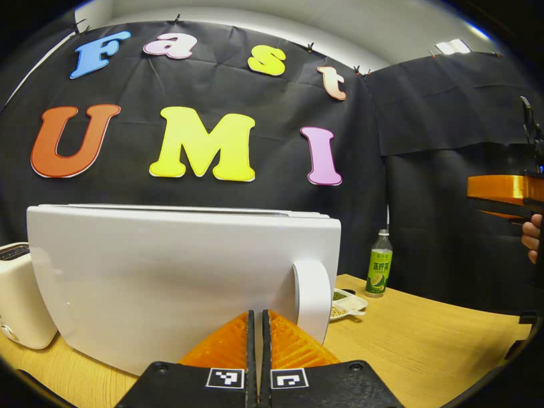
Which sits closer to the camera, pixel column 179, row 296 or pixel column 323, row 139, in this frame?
pixel column 179, row 296
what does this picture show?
a fisheye view of a gripper with orange fingers in front of a large white appliance on a wooden table, with colorful letters on a black backdrop behind it.
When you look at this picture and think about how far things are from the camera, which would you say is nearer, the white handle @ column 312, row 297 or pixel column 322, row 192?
the white handle @ column 312, row 297
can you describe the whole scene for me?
a big white appliance with a handle on its right side sits on a light wooden table, with a green-labelled bottle and a small white container off to the right. behind it, black cloth is hung with colorful letters reading "fast umi". a hand at the right edge is near another orange and black device, and the camera's own gripper points in from the bottom.
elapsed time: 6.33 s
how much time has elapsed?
6.33 seconds
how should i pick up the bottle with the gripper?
close the fingers gently around the middle of the bottle and keep it upright as you lift.
